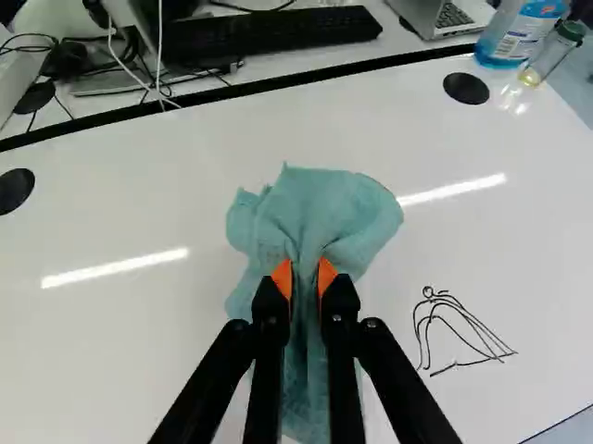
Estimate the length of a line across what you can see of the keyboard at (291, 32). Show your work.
Real size ≈ 42.6 cm
Opposite edges: (163, 47), (378, 23)
Size in the image = √((378 − 163)² + (47 − 23)²) = 216 px
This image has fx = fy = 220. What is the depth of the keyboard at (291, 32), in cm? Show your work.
Distance from the camera = focal length × real size ÷ size in the image = 220 × 42.6 ÷ 216 = 43.4 cm
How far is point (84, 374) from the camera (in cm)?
25.3
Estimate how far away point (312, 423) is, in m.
0.142
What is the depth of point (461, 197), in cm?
34.0
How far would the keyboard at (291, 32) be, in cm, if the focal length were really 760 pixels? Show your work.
Distance from the camera = focal length × real size ÷ size in the image = 760 × 42.6 ÷ 216 = 149.9 cm
